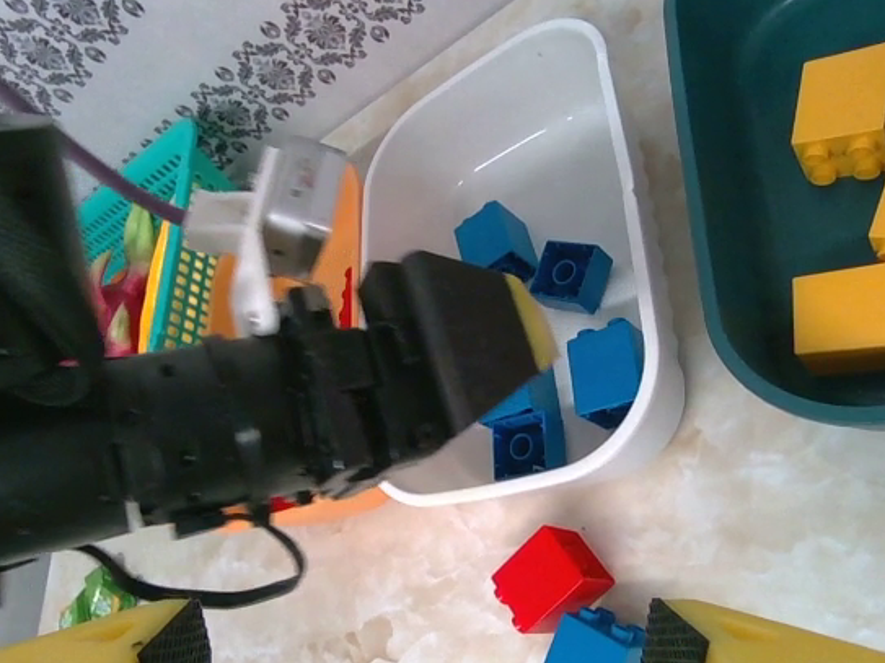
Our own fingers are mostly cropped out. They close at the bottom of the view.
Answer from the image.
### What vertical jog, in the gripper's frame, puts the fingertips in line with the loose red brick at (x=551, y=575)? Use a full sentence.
For the arm to point straight at the loose red brick at (x=551, y=575), its up/down shift in the gripper frame is 126mm down.

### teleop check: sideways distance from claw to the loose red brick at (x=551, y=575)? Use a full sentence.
The off-center distance of the loose red brick at (x=551, y=575) from the gripper centerline is 57mm to the right.

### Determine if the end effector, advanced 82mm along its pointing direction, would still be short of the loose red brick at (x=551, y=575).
Yes

